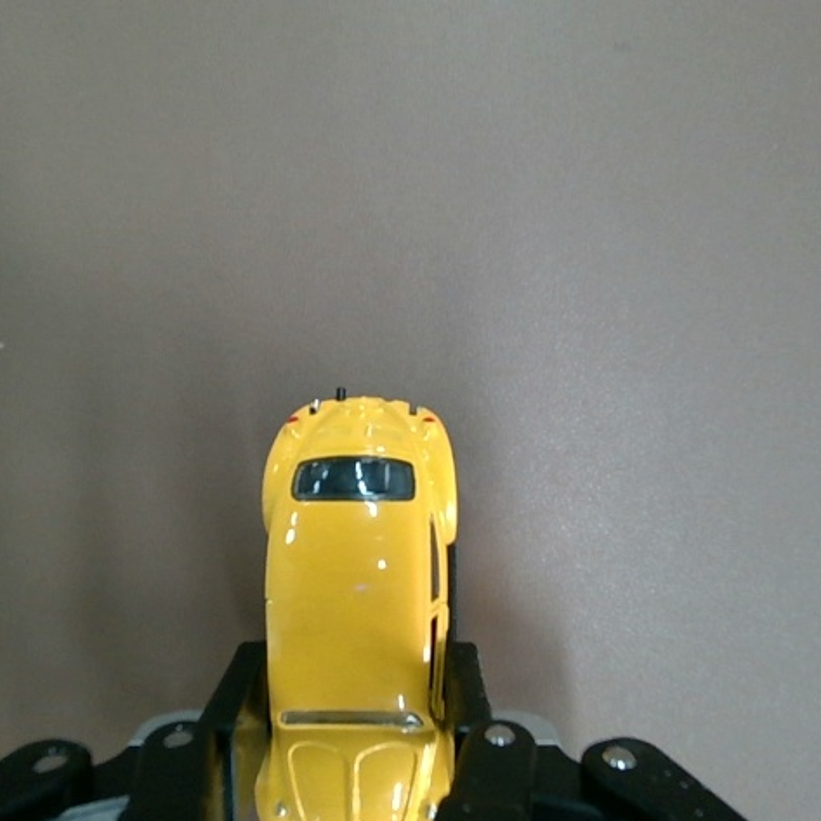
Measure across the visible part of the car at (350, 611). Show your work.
Actual size ~ 3.9 cm
Endpoints: (266, 610), (450, 614)
Apparent size = sqrt((450 - 266)**2 + (614 - 610)**2) = 184 px
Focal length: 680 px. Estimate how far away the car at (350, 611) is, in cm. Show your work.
Distance = focal length * actual size / apparent size = 680 * 3.9 / 184 = 14.4 cm
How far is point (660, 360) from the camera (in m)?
0.171
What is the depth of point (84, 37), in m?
0.186
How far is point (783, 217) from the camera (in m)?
0.171
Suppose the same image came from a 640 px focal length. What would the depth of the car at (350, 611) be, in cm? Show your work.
Distance = focal length * actual size / apparent size = 640 * 3.9 / 184 = 13.6 cm
